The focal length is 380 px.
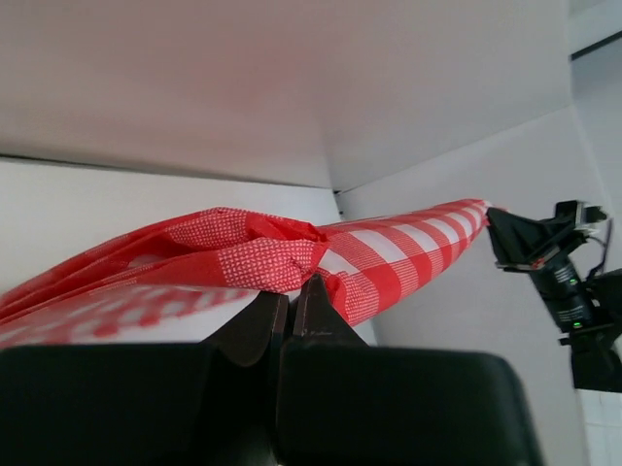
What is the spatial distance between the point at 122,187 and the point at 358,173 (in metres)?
0.525

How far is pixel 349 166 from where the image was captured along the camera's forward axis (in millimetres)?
824

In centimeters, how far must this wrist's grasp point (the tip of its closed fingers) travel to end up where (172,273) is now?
4.6

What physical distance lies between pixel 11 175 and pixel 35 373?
1.717 ft

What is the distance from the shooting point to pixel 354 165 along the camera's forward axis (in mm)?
823

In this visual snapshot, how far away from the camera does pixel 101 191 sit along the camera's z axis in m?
0.515

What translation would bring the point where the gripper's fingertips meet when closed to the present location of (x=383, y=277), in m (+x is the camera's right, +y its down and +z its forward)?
(0.044, 0.005, 0.053)

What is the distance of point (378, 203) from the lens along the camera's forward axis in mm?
1013

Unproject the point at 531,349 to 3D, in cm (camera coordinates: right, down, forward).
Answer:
(48.1, 24.6, 82.6)

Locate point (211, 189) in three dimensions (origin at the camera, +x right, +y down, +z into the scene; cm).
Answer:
(-17.6, -8.2, 67.5)

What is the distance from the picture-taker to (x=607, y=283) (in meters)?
0.477

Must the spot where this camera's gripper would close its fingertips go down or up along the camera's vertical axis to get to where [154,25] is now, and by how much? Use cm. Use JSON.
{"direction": "up", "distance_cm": 17.8}

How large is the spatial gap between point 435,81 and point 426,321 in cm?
63.4

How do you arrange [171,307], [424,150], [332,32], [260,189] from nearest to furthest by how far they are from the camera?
[171,307]
[332,32]
[260,189]
[424,150]

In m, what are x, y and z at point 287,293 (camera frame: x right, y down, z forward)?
(-0.007, 0.018, 0.118)

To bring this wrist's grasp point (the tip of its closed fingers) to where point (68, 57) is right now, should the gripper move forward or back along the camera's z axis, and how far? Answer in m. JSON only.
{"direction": "forward", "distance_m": 0.153}

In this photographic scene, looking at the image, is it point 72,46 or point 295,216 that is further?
point 295,216

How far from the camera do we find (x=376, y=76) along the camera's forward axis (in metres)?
0.453

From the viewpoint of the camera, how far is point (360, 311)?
6.94 inches

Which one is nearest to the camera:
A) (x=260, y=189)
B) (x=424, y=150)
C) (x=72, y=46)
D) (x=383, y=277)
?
(x=383, y=277)

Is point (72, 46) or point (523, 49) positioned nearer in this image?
point (72, 46)

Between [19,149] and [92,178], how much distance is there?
9.1cm

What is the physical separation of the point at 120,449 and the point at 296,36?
0.371 m

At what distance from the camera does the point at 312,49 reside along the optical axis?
1.211 ft

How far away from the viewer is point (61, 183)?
0.478 m

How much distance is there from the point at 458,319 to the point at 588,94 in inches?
21.30
